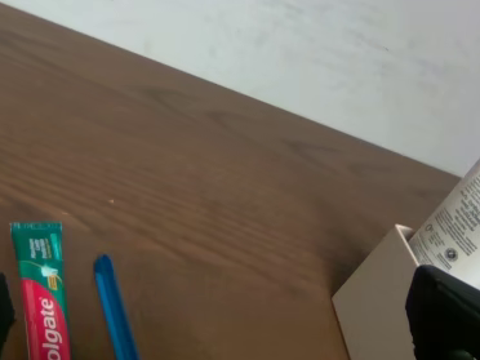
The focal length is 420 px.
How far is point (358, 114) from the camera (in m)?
0.64
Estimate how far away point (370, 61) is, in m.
0.60
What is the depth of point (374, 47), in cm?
58.6
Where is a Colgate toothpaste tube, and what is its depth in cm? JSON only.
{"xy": [36, 236], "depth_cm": 28.3}
